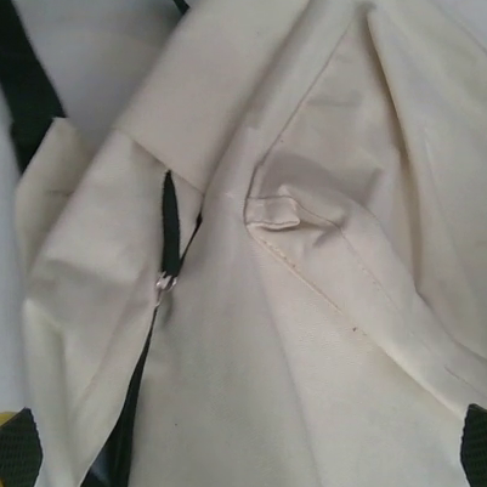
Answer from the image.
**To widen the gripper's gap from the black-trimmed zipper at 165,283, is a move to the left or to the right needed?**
right

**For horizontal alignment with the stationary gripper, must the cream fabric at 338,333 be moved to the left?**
yes

